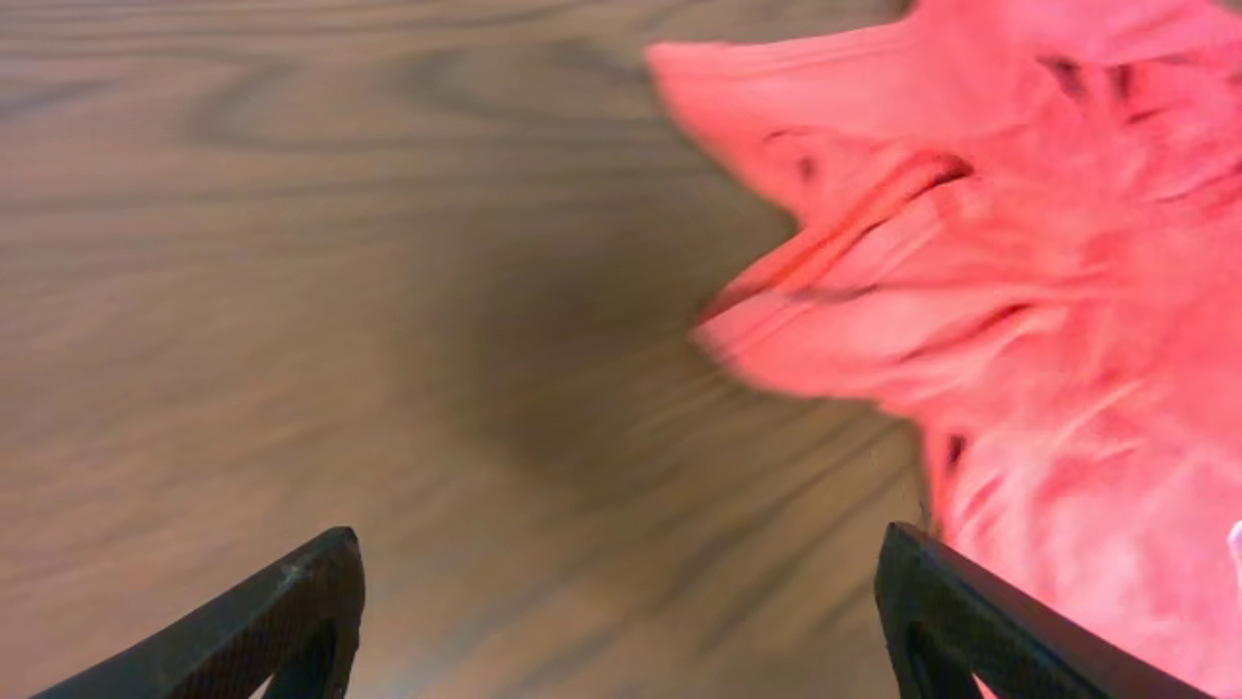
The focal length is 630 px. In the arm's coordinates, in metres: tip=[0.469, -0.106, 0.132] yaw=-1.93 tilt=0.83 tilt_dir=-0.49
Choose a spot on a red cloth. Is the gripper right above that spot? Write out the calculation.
Red cloth: at (990, 142)
Going straight down, the gripper lands at: (559, 596)
Offset right in the picture ≈ 0.202 m
Offset up in the picture ≈ 0.209 m
Picture right, in the arm's axes = (cos(yaw), sin(yaw)) = (cos(-1.93), sin(-1.93)) = (-0.352, -0.936)
Picture up, in the arm's axes = (-sin(yaw), cos(yaw)) = (0.936, -0.352)
Move = offset right × picture right + offset up × picture up = 0.202 × (-0.352, -0.936) + 0.209 × (0.936, -0.352) = (0.125, -0.263) m
Target = tip + move = (0.469, -0.106) + (0.125, -0.263) = (0.594, -0.369) m
Distance to move = √(0.125² + (-0.263)²) = 0.291 m
Lined up (within 0.02 m)? 0.291 ≥ 0.02, so no
